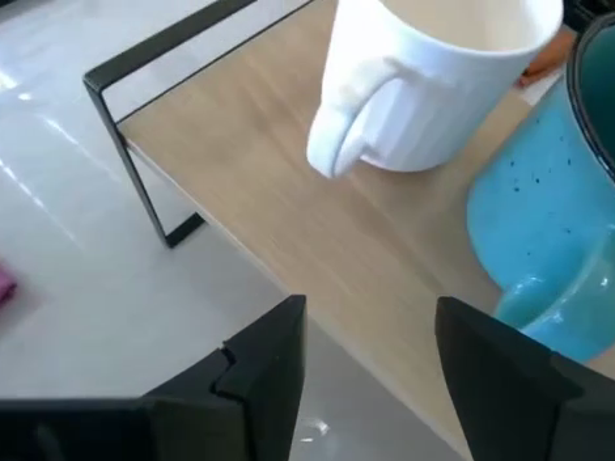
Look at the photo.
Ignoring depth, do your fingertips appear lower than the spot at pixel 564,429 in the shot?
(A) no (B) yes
(A) no
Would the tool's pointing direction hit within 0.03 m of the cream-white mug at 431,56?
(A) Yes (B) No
(B) No
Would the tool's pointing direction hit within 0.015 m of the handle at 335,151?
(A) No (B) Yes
(A) No
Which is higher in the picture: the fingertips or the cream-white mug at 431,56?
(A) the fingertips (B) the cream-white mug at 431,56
(B) the cream-white mug at 431,56
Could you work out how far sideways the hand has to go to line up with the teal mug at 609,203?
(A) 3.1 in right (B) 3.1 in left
(A) 3.1 in right
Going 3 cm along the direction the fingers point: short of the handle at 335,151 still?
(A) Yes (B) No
(A) Yes
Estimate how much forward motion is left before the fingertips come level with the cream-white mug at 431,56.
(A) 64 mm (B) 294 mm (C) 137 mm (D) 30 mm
(A) 64 mm
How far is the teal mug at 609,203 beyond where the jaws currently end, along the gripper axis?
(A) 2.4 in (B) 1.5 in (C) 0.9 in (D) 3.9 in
(B) 1.5 in
